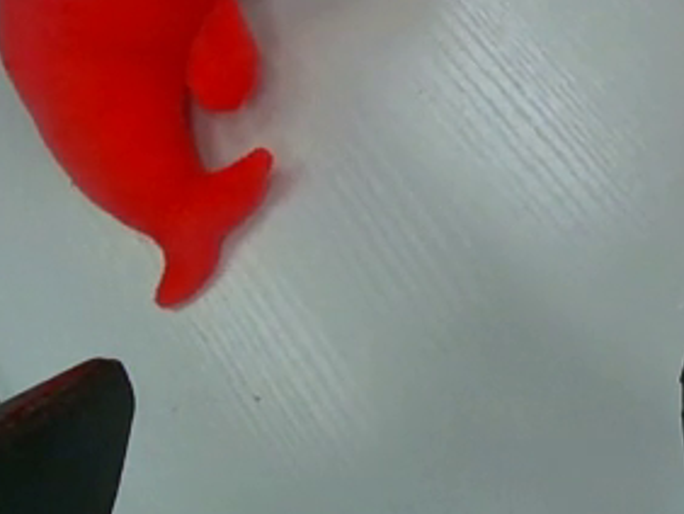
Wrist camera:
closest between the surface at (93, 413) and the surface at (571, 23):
The surface at (93, 413)
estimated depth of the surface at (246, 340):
13.7 inches
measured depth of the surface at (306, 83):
14.0 inches
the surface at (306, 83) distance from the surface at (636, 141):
4.8 inches
